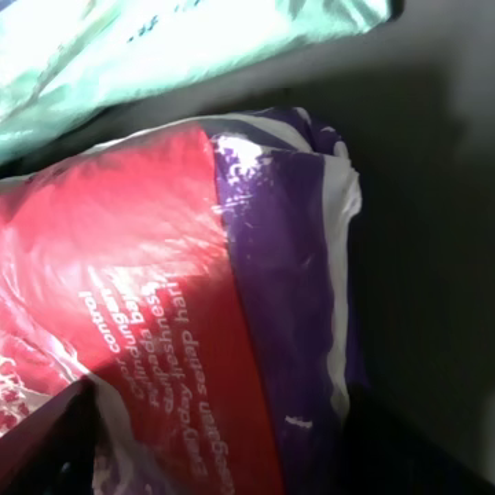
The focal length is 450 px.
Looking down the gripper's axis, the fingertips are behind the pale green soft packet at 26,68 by 0.034 m.
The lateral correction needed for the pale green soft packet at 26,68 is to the left.
